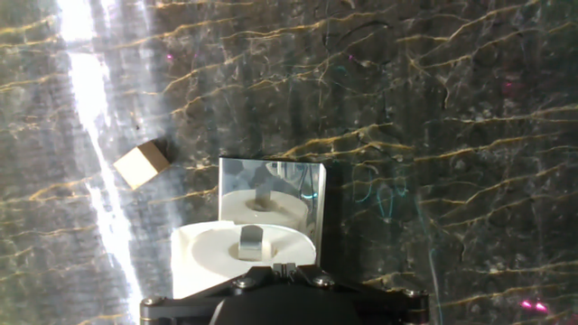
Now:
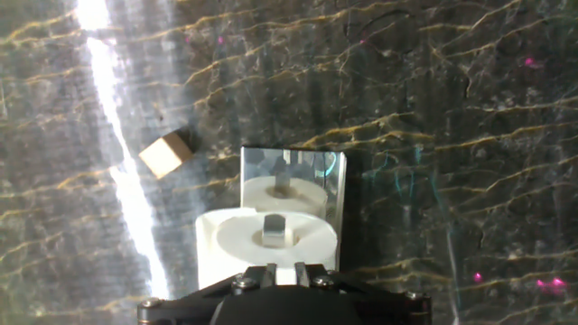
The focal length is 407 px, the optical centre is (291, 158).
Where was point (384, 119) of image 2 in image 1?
[363, 130]
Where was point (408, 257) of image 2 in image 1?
[389, 272]
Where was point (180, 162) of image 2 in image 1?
[156, 172]
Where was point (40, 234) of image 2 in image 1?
[9, 248]
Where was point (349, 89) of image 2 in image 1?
[329, 99]
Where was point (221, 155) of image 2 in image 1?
[199, 166]
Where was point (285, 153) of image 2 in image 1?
[265, 163]
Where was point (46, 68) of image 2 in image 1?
[20, 75]
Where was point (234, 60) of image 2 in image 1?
[213, 68]
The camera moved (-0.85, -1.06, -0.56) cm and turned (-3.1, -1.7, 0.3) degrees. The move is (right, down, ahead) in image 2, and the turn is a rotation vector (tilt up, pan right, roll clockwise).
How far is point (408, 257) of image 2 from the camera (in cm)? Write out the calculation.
In image 1: (389, 272)
Lens distortion: small
Corrected for the turn = (389, 272) rotated by (3.1, 1.7, -0.3) degrees = (401, 249)
Shift in y = 249 - 257 = -8 px, too small to triangulate
Depth by eye ≈ 41.0 cm
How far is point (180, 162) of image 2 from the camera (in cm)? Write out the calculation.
In image 1: (156, 172)
Lens distortion: small
Corrected for the turn = (156, 172) rotated by (3.1, 1.7, -0.3) degrees = (169, 151)
Shift in x = 169 - 180 = -11 px
Pixels from centre = 169 - 291 = -122 px
Depth = (focal length * move right - pixels from centre * move ahead) / shift = (407 * (-0.85) - (-122) * (-0.56)) / (-11) = (-345.95 - 68.32) / (-11) = -414.27 / (-11) = 37.7 cm
